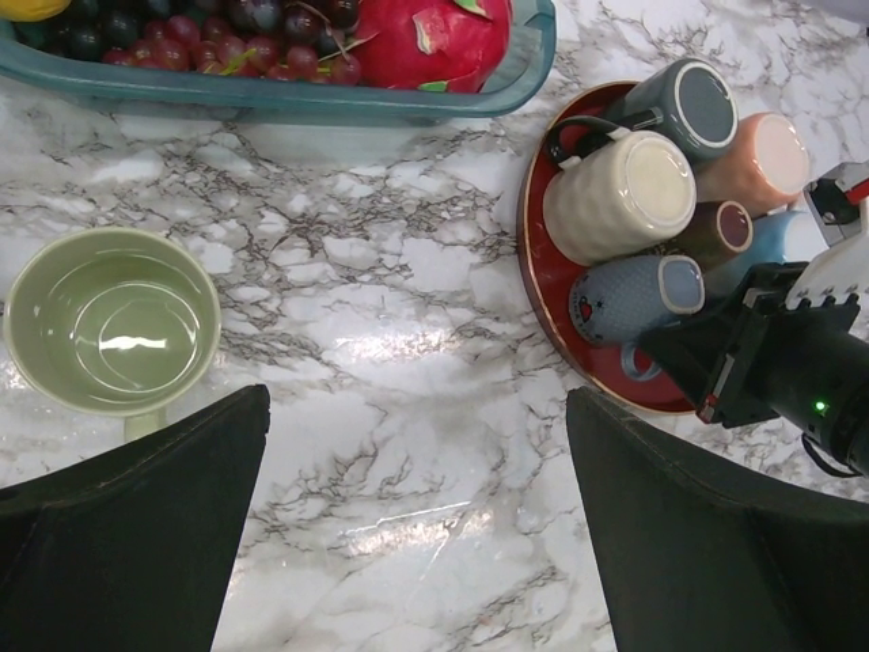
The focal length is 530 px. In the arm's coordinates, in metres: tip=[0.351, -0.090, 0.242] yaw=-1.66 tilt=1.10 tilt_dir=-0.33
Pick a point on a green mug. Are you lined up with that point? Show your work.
Green mug: pixel (113, 315)
Spot straight below the gripper: (290, 414)
Gap right in the picture ~ -0.105 m
Gap up in the picture ~ 0.057 m
Picture right, in the arm's axes = (cos(yaw), sin(yaw)) = (cos(-1.66), sin(-1.66)) = (-0.089, -0.996)
Picture up, in the arm's axes = (-sin(yaw), cos(yaw)) = (0.996, -0.089)
Move = gap right * picture right + gap up * picture up = -0.105 * (-0.089, -0.996) + 0.057 * (0.996, -0.089) = (0.066, 0.100) m
Goal = tip + move = (0.351, -0.090) + (0.066, 0.100) = (0.417, 0.010) m
Distance to move = sqrt(0.066**2 + 0.100**2) = 0.120 m
Lined up (within 0.02 m)? 0.120 >= 0.02, so no
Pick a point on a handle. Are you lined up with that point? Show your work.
Handle: pixel (629, 349)
Spot straight below the gripper: (290, 414)
Gap right in the picture ~ 0.261 m
Gap up in the picture ~ 0.051 m
Picture right, in the arm's axes = (cos(yaw), sin(yaw)) = (cos(-1.66), sin(-1.66)) = (-0.089, -0.996)
Picture up, in the arm's axes = (-sin(yaw), cos(yaw)) = (0.996, -0.089)
Move = gap right * picture right + gap up * picture up = 0.261 * (-0.089, -0.996) + 0.051 * (0.996, -0.089) = (0.028, -0.264) m
Goal = tip + move = (0.351, -0.090) + (0.028, -0.264) = (0.379, -0.354) m
Distance to move = sqrt(0.028**2 + (-0.264)**2) = 0.265 m
Lined up (within 0.02 m)? 0.265 >= 0.02, so no
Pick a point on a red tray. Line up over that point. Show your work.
Red tray: pixel (550, 275)
Spot straight below the gripper: (290, 414)
Gap right in the picture ~ 0.207 m
Gap up in the picture ~ 0.115 m
Picture right, in the arm's axes = (cos(yaw), sin(yaw)) = (cos(-1.66), sin(-1.66)) = (-0.089, -0.996)
Picture up, in the arm's axes = (-sin(yaw), cos(yaw)) = (0.996, -0.089)
Move = gap right * picture right + gap up * picture up = 0.207 * (-0.089, -0.996) + 0.115 * (0.996, -0.089) = (0.096, -0.216) m
Goal = tip + move = (0.351, -0.090) + (0.096, -0.216) = (0.447, -0.306) m
Distance to move = sqrt(0.096**2 + (-0.216)**2) = 0.236 m
Lined up before moving (within 0.02 m)? 0.236 >= 0.02, so no
